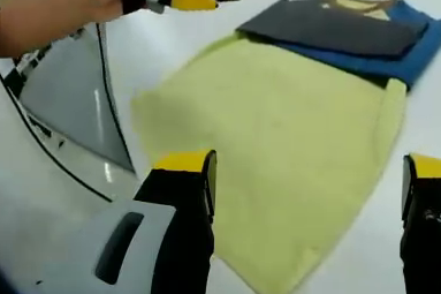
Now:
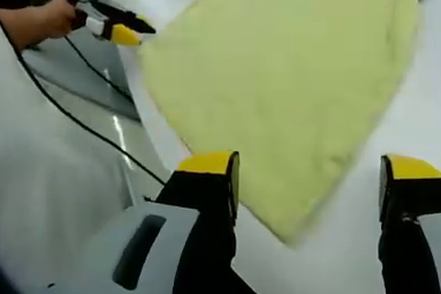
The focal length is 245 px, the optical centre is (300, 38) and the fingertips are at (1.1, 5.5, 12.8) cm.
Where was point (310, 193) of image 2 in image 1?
[292, 273]
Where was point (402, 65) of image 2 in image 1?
[383, 165]
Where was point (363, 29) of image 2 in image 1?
[349, 126]
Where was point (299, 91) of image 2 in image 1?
[286, 183]
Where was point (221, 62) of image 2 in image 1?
[216, 139]
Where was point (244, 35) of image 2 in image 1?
[238, 114]
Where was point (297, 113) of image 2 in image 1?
[283, 204]
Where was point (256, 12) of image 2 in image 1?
[250, 89]
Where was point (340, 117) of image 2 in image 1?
[321, 212]
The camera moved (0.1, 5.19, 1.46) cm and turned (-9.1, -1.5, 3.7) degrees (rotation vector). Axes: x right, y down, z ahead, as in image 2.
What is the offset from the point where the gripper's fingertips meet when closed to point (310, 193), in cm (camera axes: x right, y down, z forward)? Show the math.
In image 1: (292, 273)
Lens distortion: too large to triangulate
Depth ≈ 11.8 cm
Right of the camera ≈ 0.6 cm
Down from the camera ≈ 8.7 cm
Offset = (right, down, depth) - fingertips = (0.6, 8.7, 11.8) - (1.1, 5.5, 12.8) = (-0.5, 3.2, -1.0) cm
Between the fingers? no
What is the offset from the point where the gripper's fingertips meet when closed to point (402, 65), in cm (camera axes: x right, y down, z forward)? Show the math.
In image 1: (383, 165)
Lens distortion: too large to triangulate
Depth ≈ 16.4 cm
Right of the camera ≈ 7.3 cm
Down from the camera ≈ 1.9 cm
Offset = (right, down, depth) - fingertips = (7.3, 1.9, 16.4) - (1.1, 5.5, 12.8) = (6.2, -3.6, 3.6) cm
Between the fingers? no
